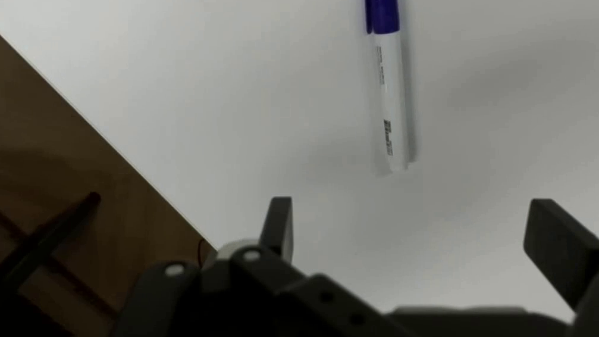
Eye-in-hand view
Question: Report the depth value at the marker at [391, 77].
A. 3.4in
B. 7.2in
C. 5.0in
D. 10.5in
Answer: D.

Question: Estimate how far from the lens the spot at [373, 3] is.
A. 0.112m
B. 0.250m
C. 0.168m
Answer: B.

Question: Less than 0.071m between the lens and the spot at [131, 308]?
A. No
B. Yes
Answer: A.

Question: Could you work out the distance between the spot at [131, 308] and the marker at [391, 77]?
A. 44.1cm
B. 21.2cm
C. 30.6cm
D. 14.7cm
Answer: B.

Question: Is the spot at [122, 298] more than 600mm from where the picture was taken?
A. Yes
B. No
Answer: A.

